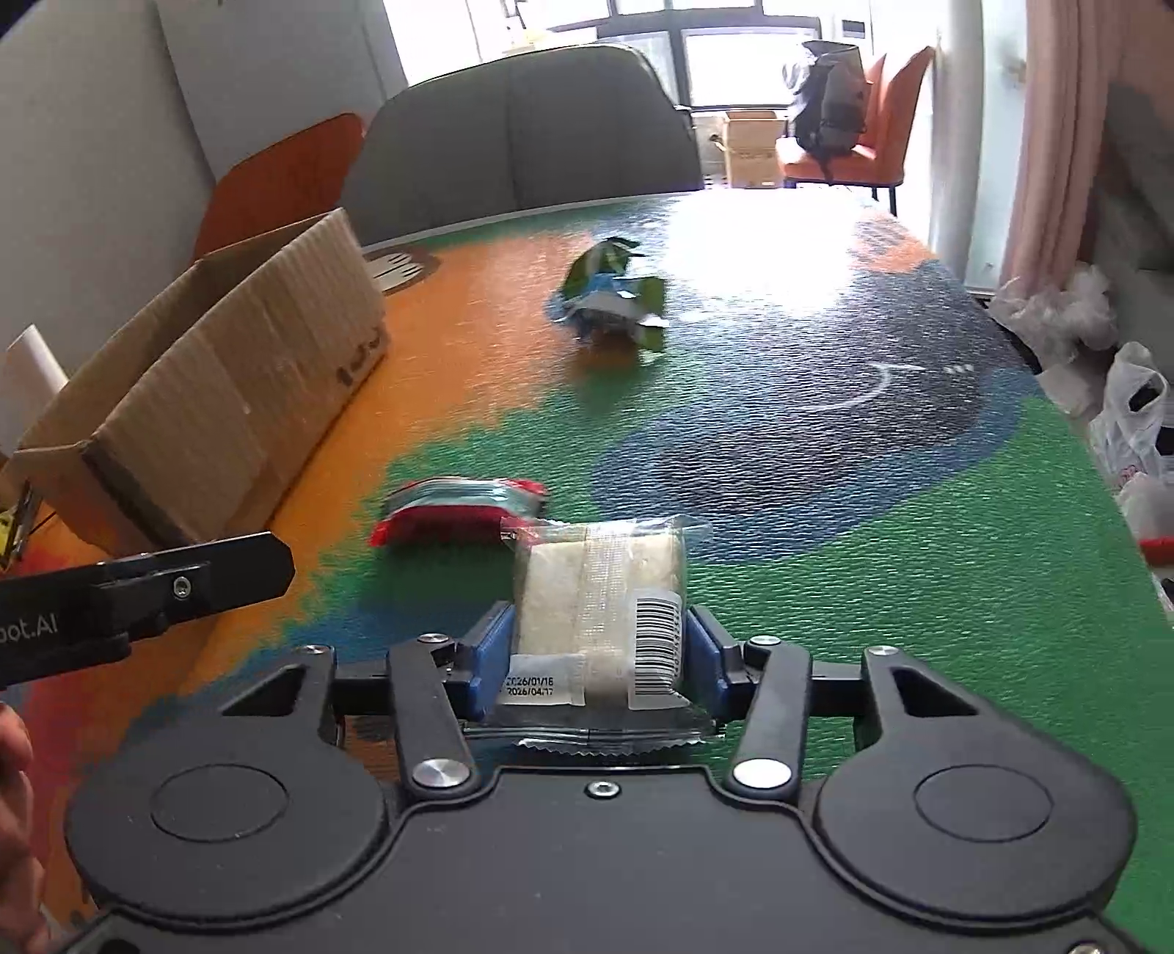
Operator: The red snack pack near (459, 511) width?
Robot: About 2.5 centimetres across.
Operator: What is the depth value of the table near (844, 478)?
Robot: 20.2 centimetres from the camera.
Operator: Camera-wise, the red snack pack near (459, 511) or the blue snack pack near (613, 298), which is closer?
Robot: The red snack pack, by the look of it.
